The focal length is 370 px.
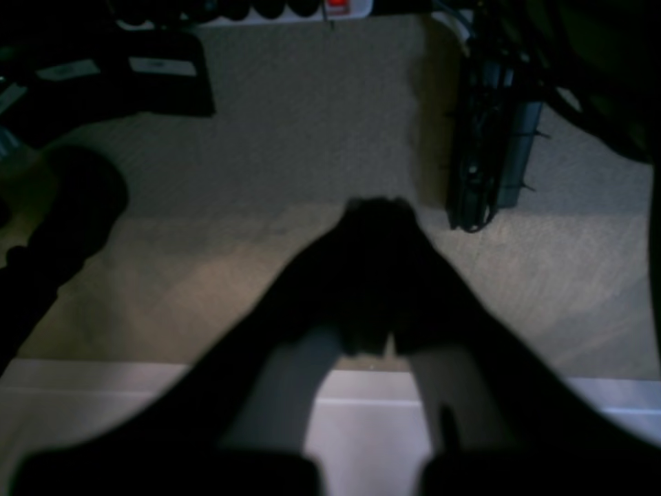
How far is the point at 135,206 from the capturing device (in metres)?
0.81

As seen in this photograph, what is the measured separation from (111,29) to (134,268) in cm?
56.4

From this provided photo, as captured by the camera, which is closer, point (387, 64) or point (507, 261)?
point (387, 64)

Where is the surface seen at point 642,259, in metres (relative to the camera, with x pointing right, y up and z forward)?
(0.665, -0.024, 0.724)

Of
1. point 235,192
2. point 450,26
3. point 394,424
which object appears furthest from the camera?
point 394,424

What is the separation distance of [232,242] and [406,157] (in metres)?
0.42

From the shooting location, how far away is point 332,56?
1.845ft

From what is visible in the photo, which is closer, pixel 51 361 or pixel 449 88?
pixel 449 88

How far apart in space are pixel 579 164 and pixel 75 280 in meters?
1.16

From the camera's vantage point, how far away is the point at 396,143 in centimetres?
63.2

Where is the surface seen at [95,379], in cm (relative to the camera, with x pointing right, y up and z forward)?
(-69.1, -39.2, 118.1)

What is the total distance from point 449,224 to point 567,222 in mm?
239

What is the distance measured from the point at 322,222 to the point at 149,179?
34.1 cm

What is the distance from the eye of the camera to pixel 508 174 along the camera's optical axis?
58.8 centimetres

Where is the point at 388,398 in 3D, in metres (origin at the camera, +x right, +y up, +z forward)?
(0.169, -0.431, 1.054)

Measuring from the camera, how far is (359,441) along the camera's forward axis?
100.4 cm

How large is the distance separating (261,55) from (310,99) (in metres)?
0.09

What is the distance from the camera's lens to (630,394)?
974 mm

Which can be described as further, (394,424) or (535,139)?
(394,424)

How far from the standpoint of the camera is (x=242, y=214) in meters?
0.79

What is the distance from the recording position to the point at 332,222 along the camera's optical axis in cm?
76.3

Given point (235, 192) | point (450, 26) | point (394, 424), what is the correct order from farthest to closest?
1. point (394, 424)
2. point (235, 192)
3. point (450, 26)

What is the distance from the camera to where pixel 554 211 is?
0.69 meters
